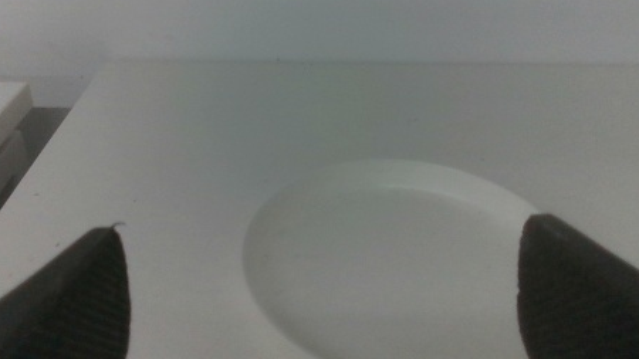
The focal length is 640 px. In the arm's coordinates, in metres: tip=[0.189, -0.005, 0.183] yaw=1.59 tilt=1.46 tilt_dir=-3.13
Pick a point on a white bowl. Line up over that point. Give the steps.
White bowl: pixel (395, 253)
Going straight down, the gripper lands: below the image
Offset right in the image ~ 0.058 m
Offset up in the image ~ 0.205 m
Image right, in the arm's axes = (cos(yaw), sin(yaw)) = (cos(1.59), sin(1.59)) = (-0.019, 1.000)
Image up, in the arm's axes = (-sin(yaw), cos(yaw)) = (-1.000, -0.019)
Move = offset right * image right + offset up * image up = 0.058 * (-0.019, 1.000) + 0.205 * (-1.000, -0.019) = (-0.206, 0.054) m
Goal = tip + move = (0.189, -0.005) + (-0.206, 0.054) = (-0.017, 0.049) m
Distance to move = sqrt((-0.206)**2 + 0.054**2) = 0.213 m
Lined up before moving (within 0.02 m)? 0.213 >= 0.02, so no
